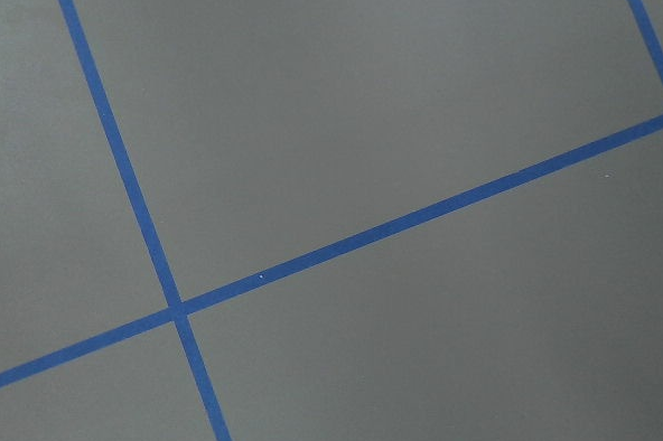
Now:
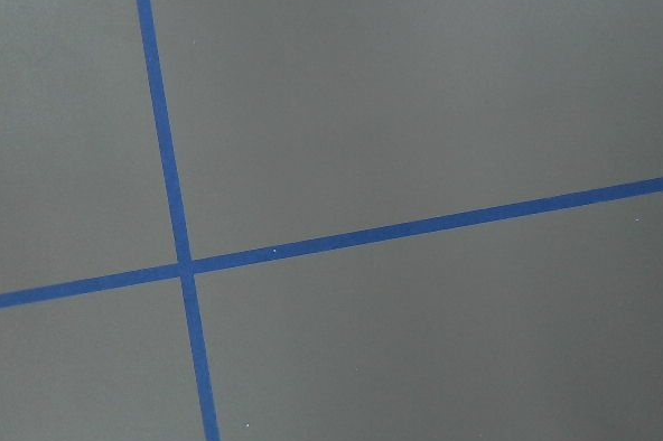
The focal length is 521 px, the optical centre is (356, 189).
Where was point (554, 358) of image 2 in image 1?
[554, 327]
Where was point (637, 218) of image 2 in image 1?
[607, 175]
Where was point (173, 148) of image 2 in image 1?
[142, 196]
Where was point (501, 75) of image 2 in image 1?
[447, 62]
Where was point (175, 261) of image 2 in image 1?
[165, 306]
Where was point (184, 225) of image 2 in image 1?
[168, 269]
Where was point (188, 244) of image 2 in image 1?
[175, 287]
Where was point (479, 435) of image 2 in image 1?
[497, 417]
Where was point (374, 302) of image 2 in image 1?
[369, 307]
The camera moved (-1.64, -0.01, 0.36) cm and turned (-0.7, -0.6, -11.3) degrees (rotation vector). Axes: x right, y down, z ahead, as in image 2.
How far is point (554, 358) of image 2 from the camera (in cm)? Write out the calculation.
In image 1: (554, 327)
Lens distortion: small
With the camera's turn undone = (554, 327) rotated by (0.7, 0.6, 11.3) degrees = (529, 357)
Parallax in x = 529 − 554 = -25 px
Pixels from centre = 529 − 356 = 173 px
Depth = (focal length × move right − pixels from centre × move ahead) / parallax = (521 × (-1.64) − 173 × 0.36) / (-25) = (-854.44 − 62.28) / (-25) = -916.72 / (-25) = 36.7 cm
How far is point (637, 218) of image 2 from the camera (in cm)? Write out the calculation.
In image 1: (607, 175)
Lens distortion: small
With the camera's turn undone = (607, 175) rotated by (0.7, 0.6, 11.3) degrees = (612, 219)
Parallax in x = 612 − 637 = -25 px
Pixels from centre = 612 − 356 = 256 px
Depth = (focal length × move right − pixels from centre × move ahead) / parallax = (521 × (-1.64) − 256 × 0.36) / (-25) = (-854.44 − 92.16) / (-25) = -946.6 / (-25) = 37.9 cm
